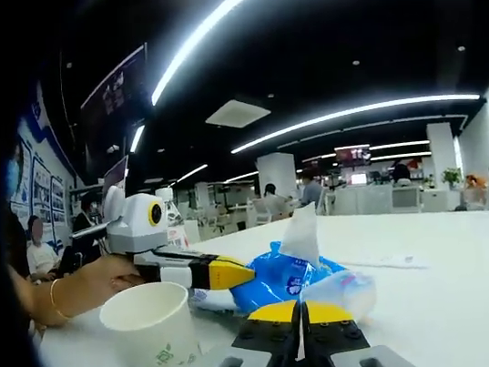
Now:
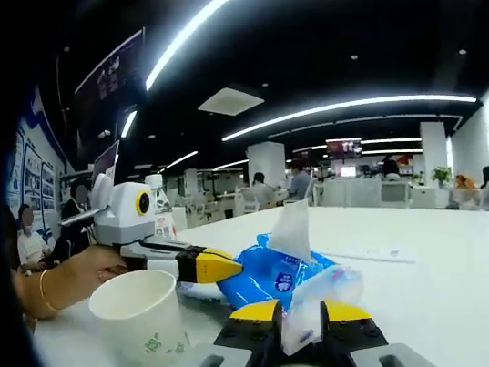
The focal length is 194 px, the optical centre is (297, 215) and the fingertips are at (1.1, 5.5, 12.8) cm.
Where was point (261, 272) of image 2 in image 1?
[274, 278]
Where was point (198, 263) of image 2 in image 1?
[212, 270]
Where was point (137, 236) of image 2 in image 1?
[150, 245]
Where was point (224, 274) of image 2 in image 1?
[237, 280]
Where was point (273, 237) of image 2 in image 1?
[284, 242]
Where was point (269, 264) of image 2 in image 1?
[281, 269]
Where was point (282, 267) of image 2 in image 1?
[293, 270]
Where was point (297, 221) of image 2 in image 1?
[306, 226]
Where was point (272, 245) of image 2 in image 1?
[283, 250]
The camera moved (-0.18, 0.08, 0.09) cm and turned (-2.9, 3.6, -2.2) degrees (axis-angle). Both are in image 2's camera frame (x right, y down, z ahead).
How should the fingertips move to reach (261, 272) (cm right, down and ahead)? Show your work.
Same point in image 1: (274, 278)
Lens distortion: small
Without the rotation = (274, 278) rotated by (2.9, -3.6, 2.2) degrees = (260, 267)
Parallax in y = 267 - 272 = -5 px, too small to triangulate
Depth ≈ 17.8 cm
Right of the camera ≈ -3.4 cm
Down from the camera ≈ 5.5 cm
From the fingertips = (right, down, depth) - fingertips = (-3.4, 5.5, 17.8) - (1.1, 5.5, 12.8) = (-4.5, 0.0, 5.0) cm
Between the fingers? no
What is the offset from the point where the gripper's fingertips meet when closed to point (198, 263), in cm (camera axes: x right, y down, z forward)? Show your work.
Same point in image 1: (212, 270)
Lens distortion: too large to triangulate
Depth ≈ 16.3 cm
Right of the camera ≈ -9.4 cm
Down from the camera ≈ 4.6 cm
From the fingertips = (right, down, depth) - fingertips = (-9.4, 4.6, 16.3) - (1.1, 5.5, 12.8) = (-10.5, -0.9, 3.5) cm
Between the fingers? no
